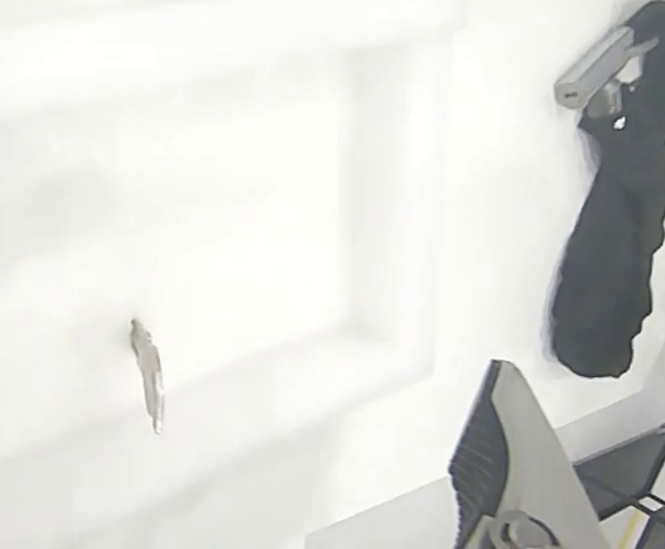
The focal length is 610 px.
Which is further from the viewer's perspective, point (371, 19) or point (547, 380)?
point (547, 380)

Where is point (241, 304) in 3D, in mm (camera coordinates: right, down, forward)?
(-36, 12, 244)

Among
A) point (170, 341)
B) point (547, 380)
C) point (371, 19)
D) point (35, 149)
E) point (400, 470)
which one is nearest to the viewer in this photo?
point (35, 149)

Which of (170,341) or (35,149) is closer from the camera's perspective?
(35,149)

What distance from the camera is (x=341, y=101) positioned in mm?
247

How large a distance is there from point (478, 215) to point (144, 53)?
22.1 cm

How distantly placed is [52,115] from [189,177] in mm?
54

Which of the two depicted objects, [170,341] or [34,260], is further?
[170,341]

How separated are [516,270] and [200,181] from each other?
23.6 cm

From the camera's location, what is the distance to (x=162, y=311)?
221 millimetres

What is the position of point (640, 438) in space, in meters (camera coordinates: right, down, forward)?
(1.144, 0.622, 2.513)

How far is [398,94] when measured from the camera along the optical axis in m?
0.226

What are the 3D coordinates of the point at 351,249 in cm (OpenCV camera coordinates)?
(0.8, -1.0, 27.1)

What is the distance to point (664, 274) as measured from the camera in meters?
0.523

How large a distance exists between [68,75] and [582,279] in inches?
13.57

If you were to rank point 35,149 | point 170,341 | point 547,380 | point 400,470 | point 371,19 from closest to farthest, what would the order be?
point 35,149 → point 371,19 → point 170,341 → point 400,470 → point 547,380

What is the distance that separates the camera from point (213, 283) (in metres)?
0.233

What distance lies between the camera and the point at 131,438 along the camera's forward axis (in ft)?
0.710

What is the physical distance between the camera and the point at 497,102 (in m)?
0.333

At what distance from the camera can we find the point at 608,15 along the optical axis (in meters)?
0.370

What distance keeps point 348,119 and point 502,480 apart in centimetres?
17.4

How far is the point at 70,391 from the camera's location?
0.667 ft

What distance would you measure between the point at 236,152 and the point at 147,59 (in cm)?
5.1
